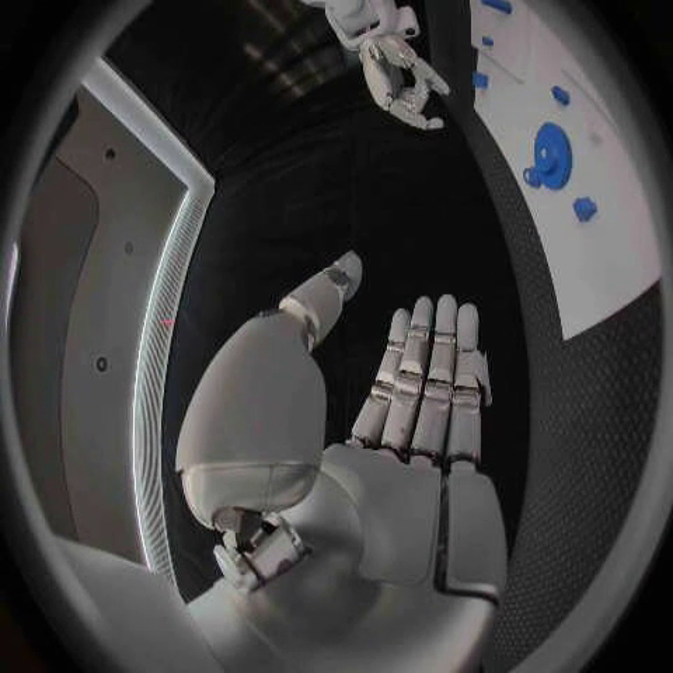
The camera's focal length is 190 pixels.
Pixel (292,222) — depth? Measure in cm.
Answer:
87.9 cm
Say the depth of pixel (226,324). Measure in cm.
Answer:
89.7 cm
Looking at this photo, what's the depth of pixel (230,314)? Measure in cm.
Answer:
89.8 cm
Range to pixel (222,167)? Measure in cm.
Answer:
124.3 cm
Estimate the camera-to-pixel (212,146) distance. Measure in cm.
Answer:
106.4 cm
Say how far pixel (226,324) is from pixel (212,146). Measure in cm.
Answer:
131.0 cm
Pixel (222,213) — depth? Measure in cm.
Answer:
117.6 cm
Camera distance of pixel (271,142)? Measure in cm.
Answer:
113.8 cm
